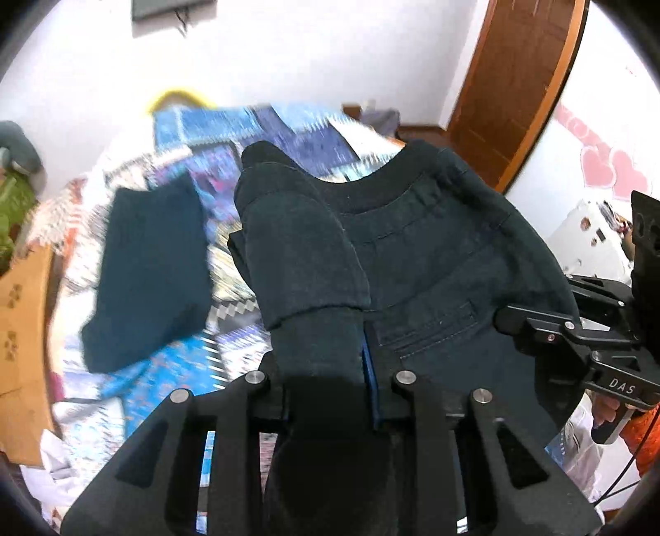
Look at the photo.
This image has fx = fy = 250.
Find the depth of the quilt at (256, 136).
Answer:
~49.9 cm.
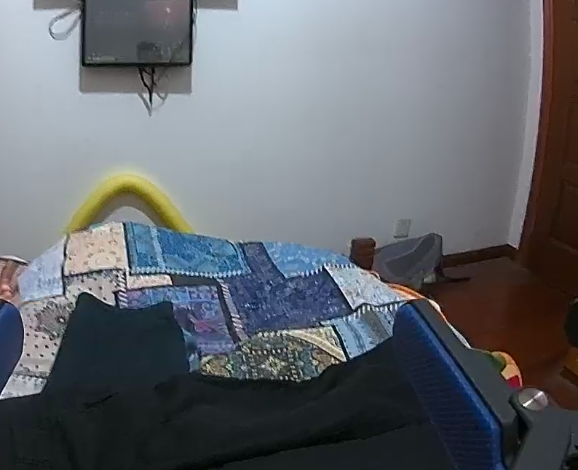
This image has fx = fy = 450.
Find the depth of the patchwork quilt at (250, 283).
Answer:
~90.9 cm.
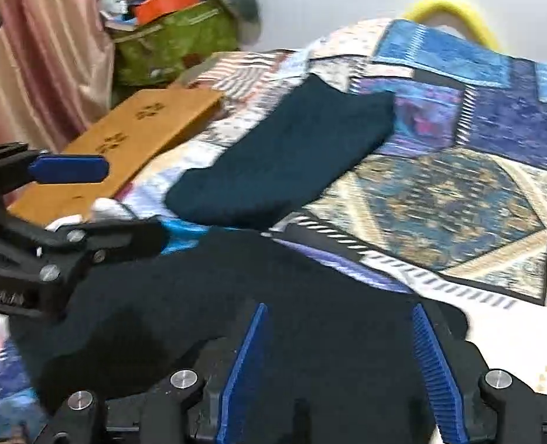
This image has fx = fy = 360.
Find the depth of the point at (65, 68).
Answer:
~143.4 cm.
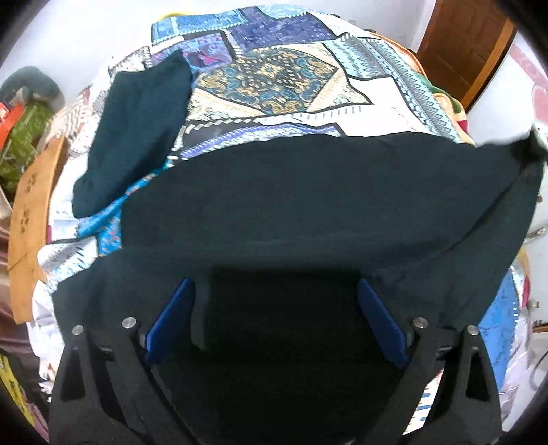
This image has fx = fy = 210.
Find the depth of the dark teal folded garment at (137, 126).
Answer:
~24.2 cm.
